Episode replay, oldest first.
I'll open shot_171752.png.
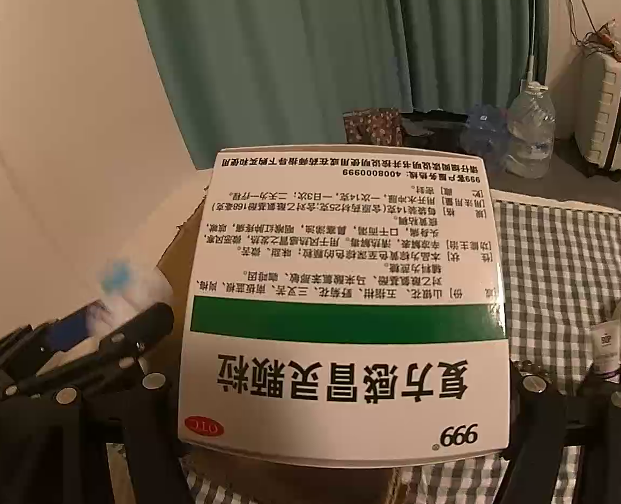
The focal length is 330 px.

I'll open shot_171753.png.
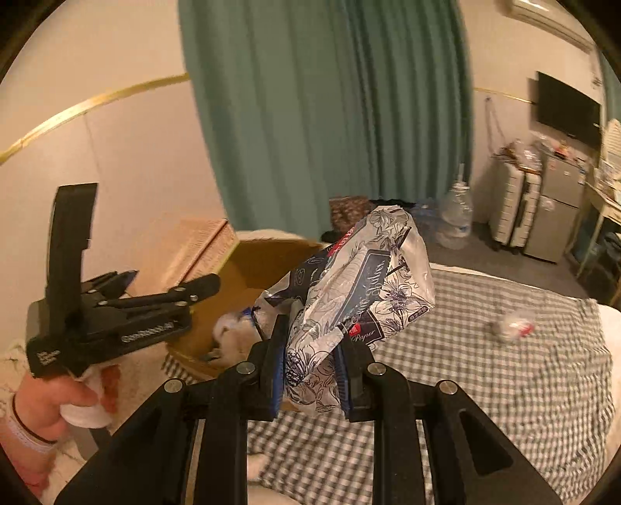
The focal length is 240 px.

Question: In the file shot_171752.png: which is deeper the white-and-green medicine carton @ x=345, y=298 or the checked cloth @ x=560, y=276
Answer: The checked cloth.

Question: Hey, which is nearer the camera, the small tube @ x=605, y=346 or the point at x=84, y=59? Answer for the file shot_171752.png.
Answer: The small tube @ x=605, y=346.

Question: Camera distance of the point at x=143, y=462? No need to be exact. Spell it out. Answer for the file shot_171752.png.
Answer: Five centimetres.

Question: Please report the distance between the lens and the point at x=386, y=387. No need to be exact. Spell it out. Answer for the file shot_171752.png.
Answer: Six centimetres.

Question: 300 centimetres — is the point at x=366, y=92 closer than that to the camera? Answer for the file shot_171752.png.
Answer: Yes.

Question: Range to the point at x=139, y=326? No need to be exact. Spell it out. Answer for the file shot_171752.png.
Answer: Fourteen centimetres.

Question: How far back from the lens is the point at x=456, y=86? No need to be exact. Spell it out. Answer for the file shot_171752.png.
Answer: One hundred sixty-six centimetres.

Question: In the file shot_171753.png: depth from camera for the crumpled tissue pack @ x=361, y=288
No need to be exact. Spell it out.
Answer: Eleven centimetres.

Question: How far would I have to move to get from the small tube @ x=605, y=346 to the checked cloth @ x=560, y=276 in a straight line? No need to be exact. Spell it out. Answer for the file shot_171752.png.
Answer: Fourteen centimetres.

